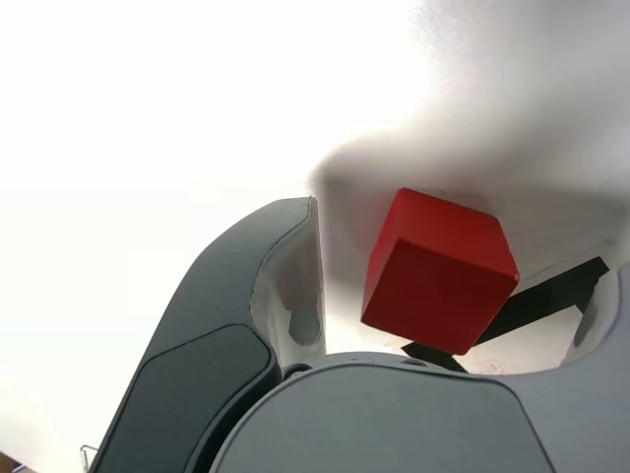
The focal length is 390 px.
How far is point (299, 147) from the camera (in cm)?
15.3
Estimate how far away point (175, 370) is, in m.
0.07
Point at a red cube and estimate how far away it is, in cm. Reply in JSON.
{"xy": [438, 271], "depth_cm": 12.3}
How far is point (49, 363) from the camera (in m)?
0.29
